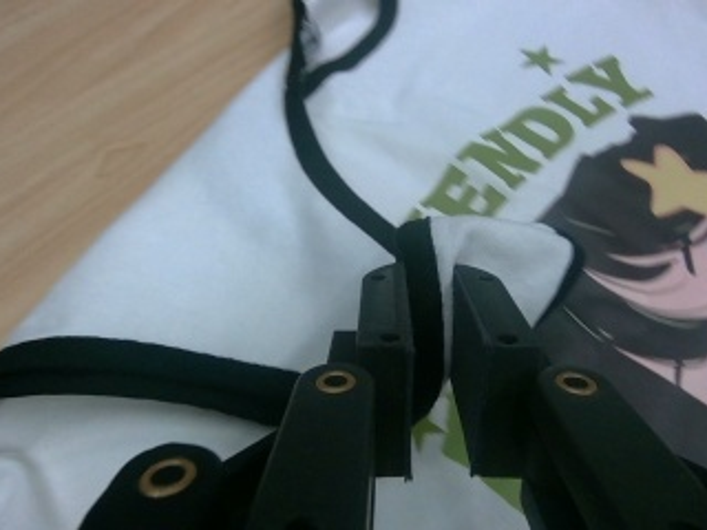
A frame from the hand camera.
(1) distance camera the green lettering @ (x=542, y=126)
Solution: 18.0 cm
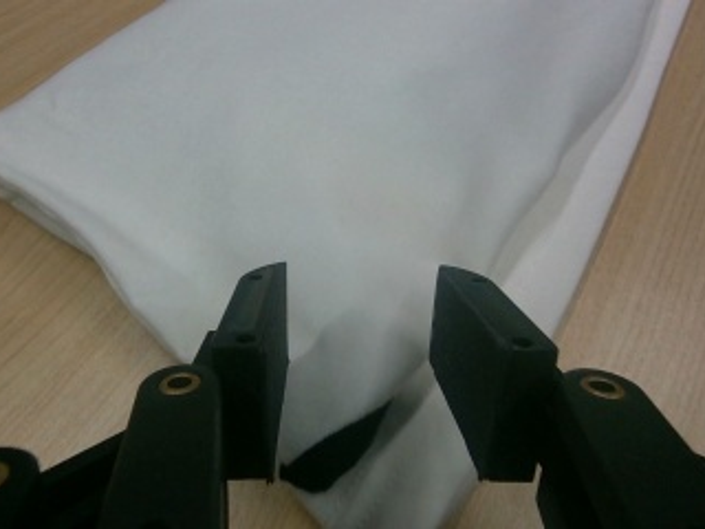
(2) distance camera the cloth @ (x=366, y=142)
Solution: 15.9 cm
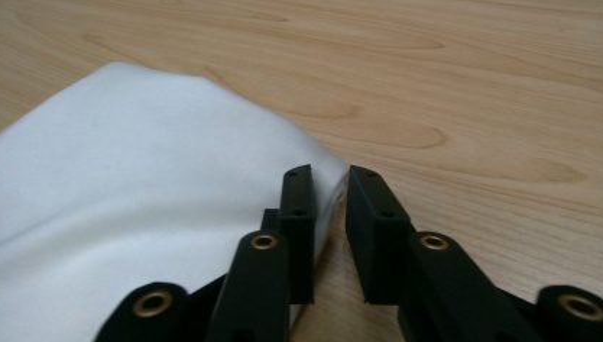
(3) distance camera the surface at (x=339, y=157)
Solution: 13.8 cm
